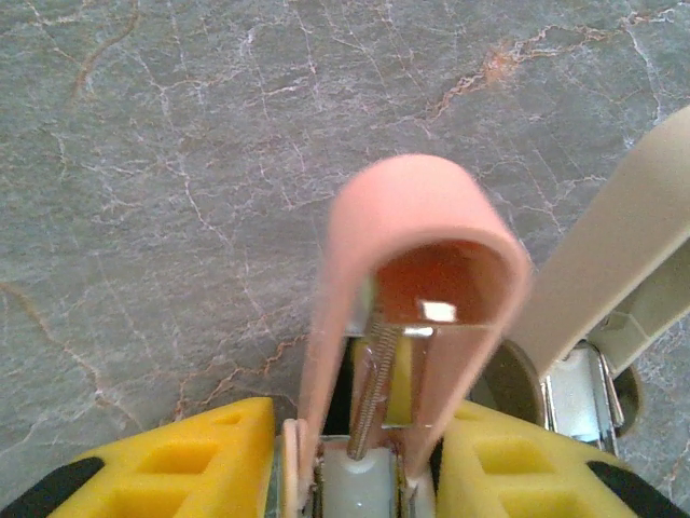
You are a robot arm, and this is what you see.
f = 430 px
What depth does the camera see the surface at x=631, y=71 at (cm)?
15.2 cm, roughly.
So how far away from us is the pink stapler at x=415, y=216 in this picture (cm)?
About 4.2 cm.
the beige stapler at x=604, y=270 vs the surface at x=51, y=166, which is further away
I'd go with the surface at x=51, y=166.
Say whether the surface at x=642, y=39 sits closer to the lens than the surface at x=194, y=342 does. Return a boolean.
false
What's the depth of the surface at x=325, y=237 in this frame (cm)?
Roughly 11.2 cm from the viewpoint.
Estimate the camera's range to the surface at x=203, y=48. (Unit: cm)
It's roughly 11.8 cm from the lens.
